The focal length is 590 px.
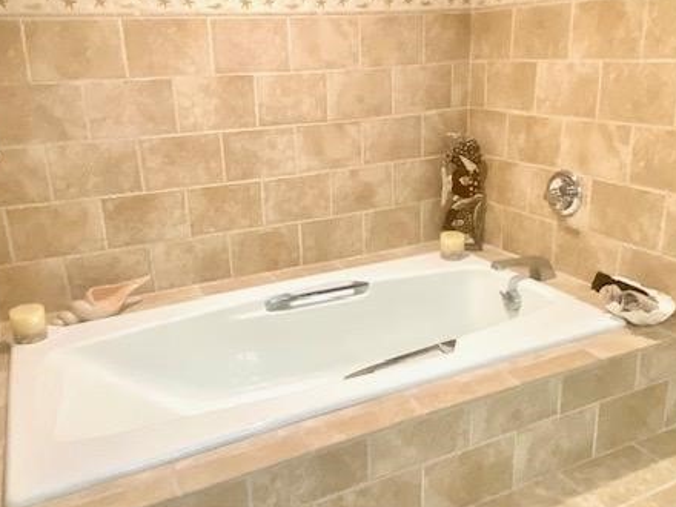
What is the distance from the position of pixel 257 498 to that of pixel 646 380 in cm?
115

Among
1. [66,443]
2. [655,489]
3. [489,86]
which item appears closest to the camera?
[66,443]

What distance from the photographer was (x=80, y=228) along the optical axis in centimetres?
197

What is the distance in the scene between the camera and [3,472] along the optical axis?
4.05 feet

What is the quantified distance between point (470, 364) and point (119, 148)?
130 centimetres

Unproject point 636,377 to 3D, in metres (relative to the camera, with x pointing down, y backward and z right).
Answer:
(0.34, -1.68, 0.83)

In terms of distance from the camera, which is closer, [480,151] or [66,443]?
[66,443]

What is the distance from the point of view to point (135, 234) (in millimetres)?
2045

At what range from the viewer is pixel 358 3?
2.14m

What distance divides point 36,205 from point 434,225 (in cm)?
155

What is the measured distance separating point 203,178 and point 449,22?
1.15 m

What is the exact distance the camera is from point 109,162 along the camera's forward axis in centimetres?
194

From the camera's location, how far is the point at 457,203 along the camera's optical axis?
2.43m

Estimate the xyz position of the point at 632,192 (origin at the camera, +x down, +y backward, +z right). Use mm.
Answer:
(-192, -1871, 924)

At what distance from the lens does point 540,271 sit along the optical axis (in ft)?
7.03

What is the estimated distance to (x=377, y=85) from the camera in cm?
226

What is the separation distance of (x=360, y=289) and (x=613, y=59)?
1113mm

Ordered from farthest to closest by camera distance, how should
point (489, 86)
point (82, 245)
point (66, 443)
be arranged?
point (489, 86)
point (82, 245)
point (66, 443)

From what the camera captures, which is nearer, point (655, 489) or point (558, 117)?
point (655, 489)

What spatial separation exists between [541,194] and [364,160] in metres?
0.68

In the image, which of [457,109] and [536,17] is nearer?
[536,17]

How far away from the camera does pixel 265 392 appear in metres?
2.07

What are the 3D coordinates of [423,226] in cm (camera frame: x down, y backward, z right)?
(-12, -256, 37)
